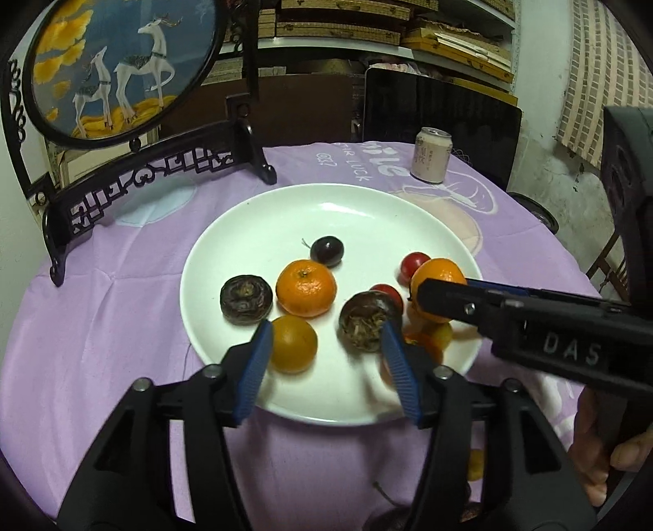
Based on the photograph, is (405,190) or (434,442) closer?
(434,442)

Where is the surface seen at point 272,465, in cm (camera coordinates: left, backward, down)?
(3.3, -11.3, 12.7)

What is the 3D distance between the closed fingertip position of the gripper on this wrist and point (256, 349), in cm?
4.7

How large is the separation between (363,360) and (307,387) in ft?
0.146

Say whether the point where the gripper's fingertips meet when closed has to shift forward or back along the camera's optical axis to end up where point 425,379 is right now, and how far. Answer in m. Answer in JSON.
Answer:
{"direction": "back", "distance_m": 0.056}

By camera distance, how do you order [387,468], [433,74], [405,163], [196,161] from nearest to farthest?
1. [387,468]
2. [196,161]
3. [405,163]
4. [433,74]

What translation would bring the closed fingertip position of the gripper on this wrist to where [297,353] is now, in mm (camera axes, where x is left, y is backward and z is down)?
(17, -10, 21)

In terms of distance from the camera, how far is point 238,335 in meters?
0.173

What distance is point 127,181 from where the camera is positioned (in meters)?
0.276

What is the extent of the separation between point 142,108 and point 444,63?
4.179 ft

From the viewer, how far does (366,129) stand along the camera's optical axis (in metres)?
0.932

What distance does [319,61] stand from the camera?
83.9cm

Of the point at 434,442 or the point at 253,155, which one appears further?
the point at 253,155

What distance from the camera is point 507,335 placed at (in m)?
0.061

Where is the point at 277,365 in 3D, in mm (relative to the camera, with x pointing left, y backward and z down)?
(30, -142, 65)

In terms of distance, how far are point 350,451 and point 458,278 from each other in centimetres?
12.8

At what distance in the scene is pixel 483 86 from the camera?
859mm

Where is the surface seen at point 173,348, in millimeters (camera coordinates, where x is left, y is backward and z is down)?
(121, -163, 71)

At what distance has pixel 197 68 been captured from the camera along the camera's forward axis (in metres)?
0.239

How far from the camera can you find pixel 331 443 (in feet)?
0.416

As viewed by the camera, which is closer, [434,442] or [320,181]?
[434,442]

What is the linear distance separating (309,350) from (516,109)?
1.535 meters

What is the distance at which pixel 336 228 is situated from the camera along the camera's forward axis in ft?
0.896

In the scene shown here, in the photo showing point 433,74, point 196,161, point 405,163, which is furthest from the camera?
point 433,74

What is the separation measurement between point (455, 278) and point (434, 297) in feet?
0.096

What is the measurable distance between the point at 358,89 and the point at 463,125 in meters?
0.525

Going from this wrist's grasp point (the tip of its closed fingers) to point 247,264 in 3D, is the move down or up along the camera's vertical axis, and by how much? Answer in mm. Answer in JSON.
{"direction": "up", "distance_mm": 30}
